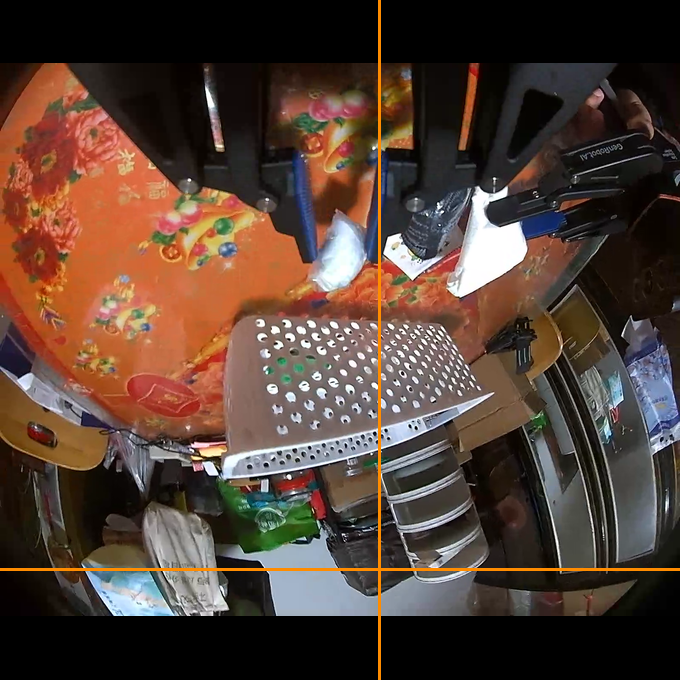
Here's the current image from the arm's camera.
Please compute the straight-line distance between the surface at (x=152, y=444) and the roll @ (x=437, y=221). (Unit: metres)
0.710
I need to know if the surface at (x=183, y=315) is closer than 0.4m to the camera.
Yes
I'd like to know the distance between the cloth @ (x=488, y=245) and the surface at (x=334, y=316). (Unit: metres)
0.167
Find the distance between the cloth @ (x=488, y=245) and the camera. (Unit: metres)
0.160
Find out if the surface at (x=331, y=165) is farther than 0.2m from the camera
No
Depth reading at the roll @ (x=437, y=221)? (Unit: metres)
0.146
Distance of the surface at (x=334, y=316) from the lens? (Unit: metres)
0.273
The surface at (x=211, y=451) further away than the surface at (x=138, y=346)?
Yes
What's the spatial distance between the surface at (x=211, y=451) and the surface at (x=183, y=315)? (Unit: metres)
0.463
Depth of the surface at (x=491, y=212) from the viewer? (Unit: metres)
0.147
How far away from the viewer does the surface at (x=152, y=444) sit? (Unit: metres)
0.460
